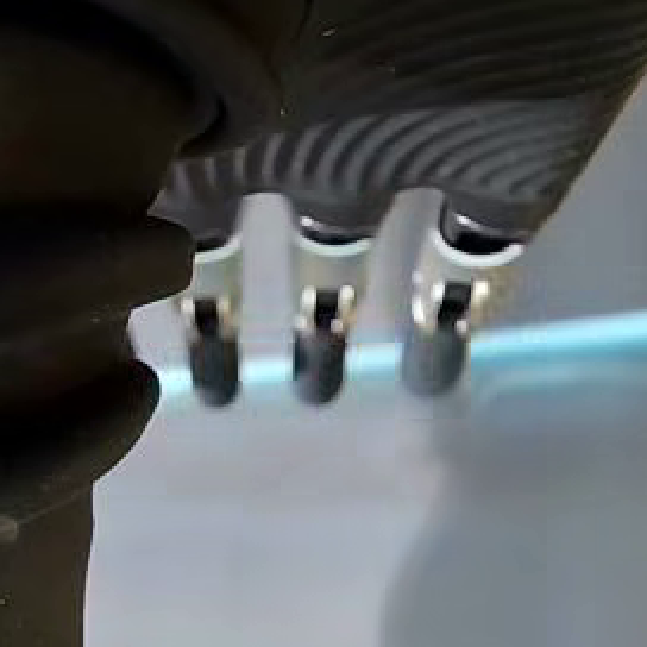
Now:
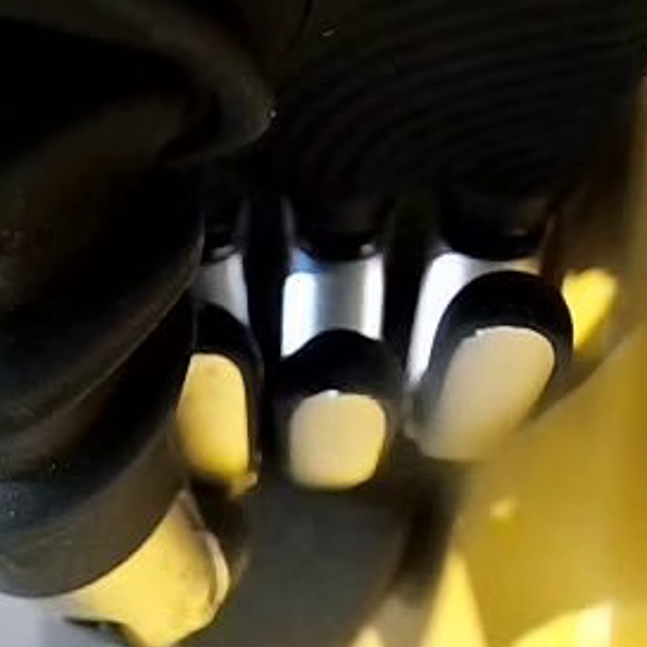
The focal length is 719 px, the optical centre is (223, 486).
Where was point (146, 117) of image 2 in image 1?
on the gripper
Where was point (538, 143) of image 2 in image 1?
on the gripper
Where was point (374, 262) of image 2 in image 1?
moved
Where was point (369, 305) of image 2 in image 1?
moved
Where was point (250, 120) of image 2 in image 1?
on the gripper
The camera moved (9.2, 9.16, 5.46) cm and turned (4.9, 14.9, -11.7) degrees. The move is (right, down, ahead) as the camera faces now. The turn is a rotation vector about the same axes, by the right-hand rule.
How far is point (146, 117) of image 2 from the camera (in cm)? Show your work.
Same point in image 1: it moves with the camera, so can't triangulate
Depth ~ 5.5 cm
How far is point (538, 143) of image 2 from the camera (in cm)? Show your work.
Same point in image 1: it moves with the camera, so can't triangulate
Depth ~ 8.3 cm
